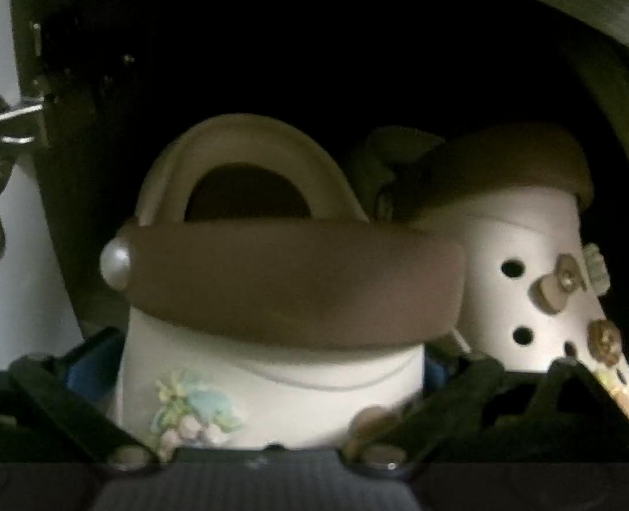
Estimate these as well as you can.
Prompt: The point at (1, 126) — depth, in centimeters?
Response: 9 centimeters.

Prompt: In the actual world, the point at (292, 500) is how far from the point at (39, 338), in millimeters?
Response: 132 millimeters.

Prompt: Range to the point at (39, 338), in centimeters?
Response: 14 centimeters.

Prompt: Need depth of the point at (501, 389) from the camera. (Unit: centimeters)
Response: 9 centimeters.

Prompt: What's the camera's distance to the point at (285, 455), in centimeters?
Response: 7 centimeters.

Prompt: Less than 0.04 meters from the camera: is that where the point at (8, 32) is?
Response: No.

